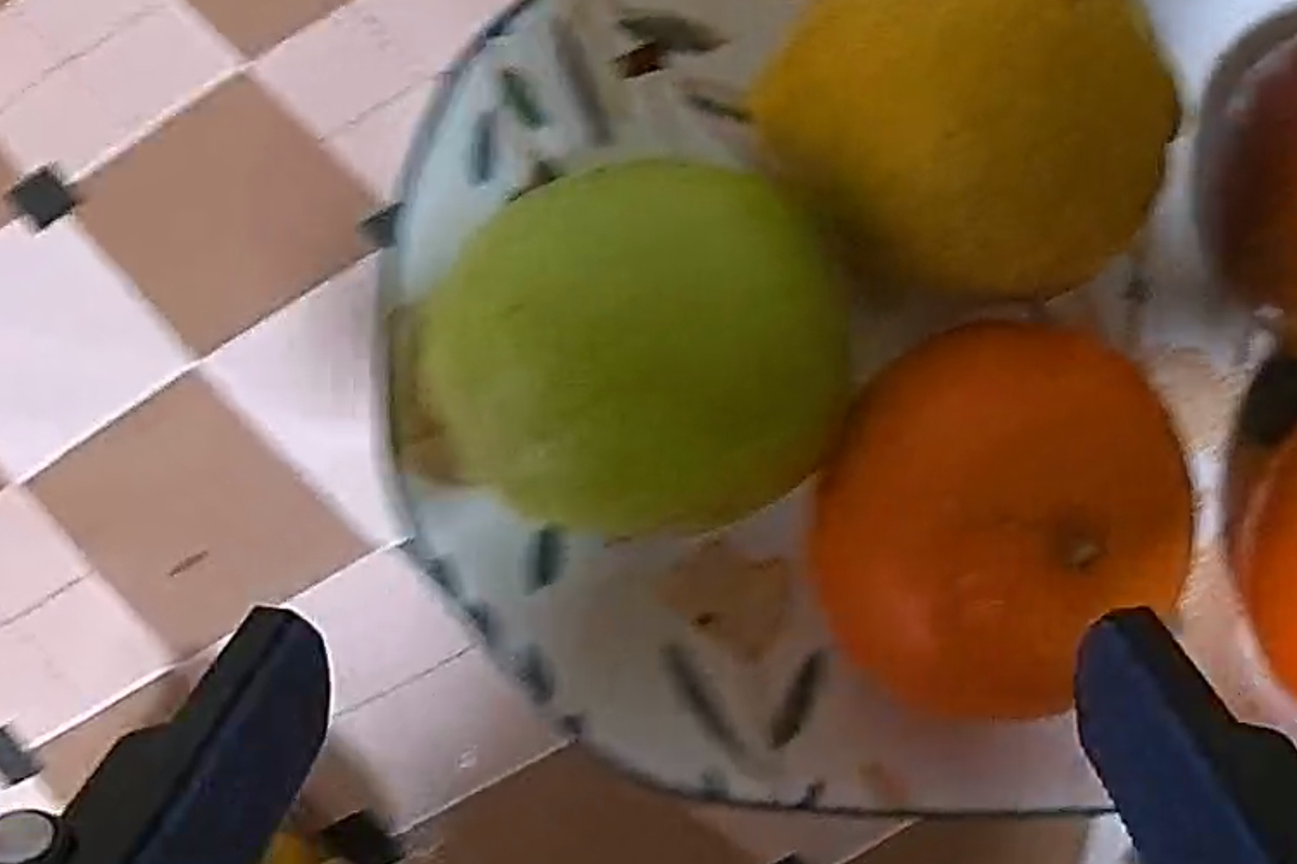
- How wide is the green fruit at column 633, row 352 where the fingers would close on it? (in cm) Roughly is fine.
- Probably around 6 cm.
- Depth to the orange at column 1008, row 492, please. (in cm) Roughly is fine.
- The camera is 14 cm from the orange at column 1008, row 492.
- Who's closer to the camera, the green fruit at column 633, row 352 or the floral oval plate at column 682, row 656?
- The green fruit sits closer.
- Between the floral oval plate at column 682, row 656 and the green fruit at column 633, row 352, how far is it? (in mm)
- Looks like 67 mm.
